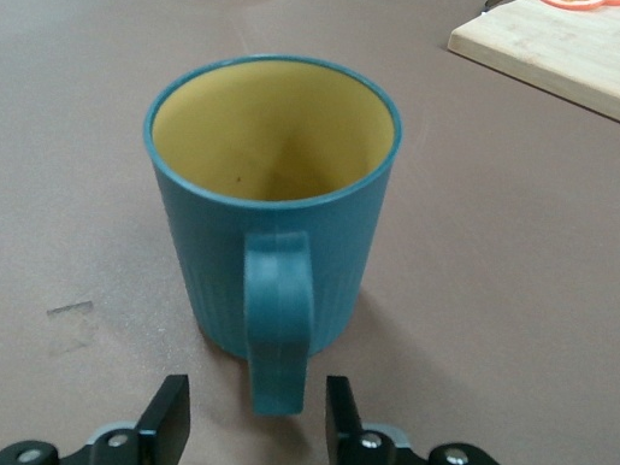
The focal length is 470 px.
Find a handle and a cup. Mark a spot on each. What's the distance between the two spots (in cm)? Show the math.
Handle: pixel (277, 259), depth ≈ 12.3 cm
Cup: pixel (272, 148), depth ≈ 20.3 cm
Offset across the image ≈ 4.5 cm
Depth offset = 20.3 − 12.3 = 8.0 cm
Distance = √(offset across the image² + depth offset²) = √(4.5² + 8.0²) = 9.2 cm
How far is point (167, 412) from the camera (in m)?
0.135
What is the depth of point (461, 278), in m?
0.230
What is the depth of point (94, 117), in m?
0.314
